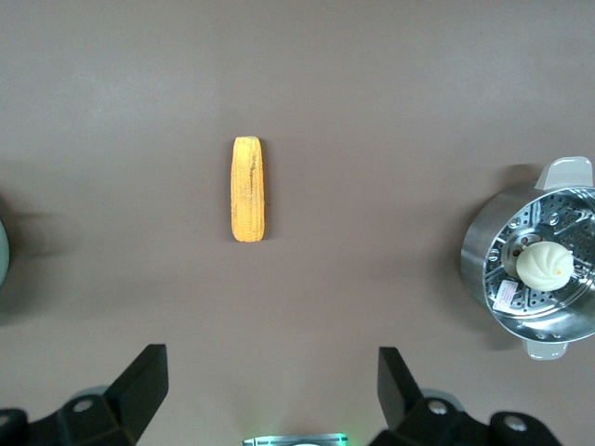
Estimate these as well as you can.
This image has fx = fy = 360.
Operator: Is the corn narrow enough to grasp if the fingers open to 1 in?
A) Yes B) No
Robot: B
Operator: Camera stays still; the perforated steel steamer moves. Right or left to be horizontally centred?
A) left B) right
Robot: A
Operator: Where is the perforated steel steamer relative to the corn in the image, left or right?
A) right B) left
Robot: A
